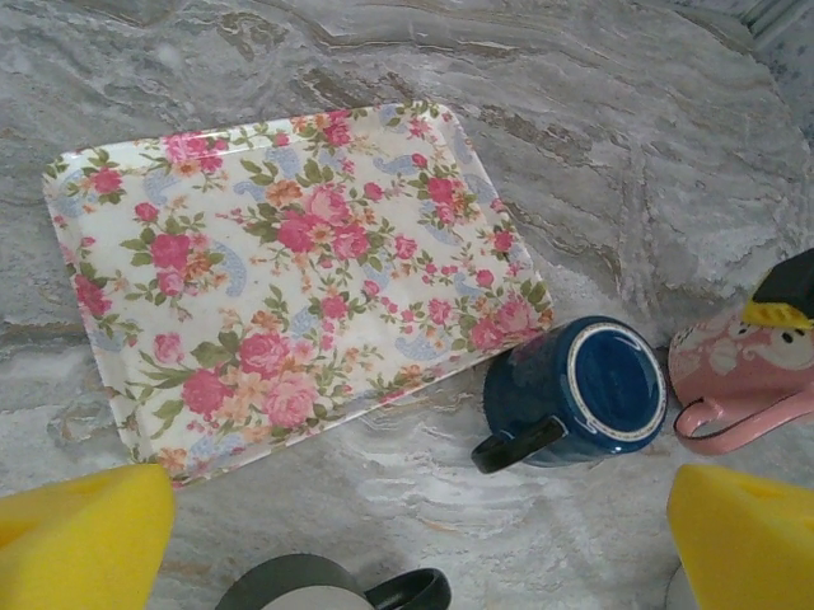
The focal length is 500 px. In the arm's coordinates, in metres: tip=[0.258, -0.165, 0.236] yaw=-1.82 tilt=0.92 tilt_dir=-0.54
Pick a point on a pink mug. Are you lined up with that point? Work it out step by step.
Pink mug: at (738, 376)
Spot straight below the gripper: (285, 516)
Error right in the picture: about 0.280 m
Error up in the picture: about 0.088 m
Picture right, in the arm's axes = (cos(yaw), sin(yaw)) = (cos(-1.82), sin(-1.82)) = (-0.247, -0.969)
Picture up, in the arm's axes = (-sin(yaw), cos(yaw)) = (0.969, -0.247)
Move = error right * picture right + error up * picture up = 0.280 * (-0.247, -0.969) + 0.088 * (0.969, -0.247) = (0.016, -0.293) m
New position = tip + move = (0.258, -0.165) + (0.016, -0.293) = (0.274, -0.458) m
Length of the move = sqrt(0.016^2 + (-0.293)^2) = 0.293 m
Lined up (within 0.02 m)? 0.293 >= 0.02, so no
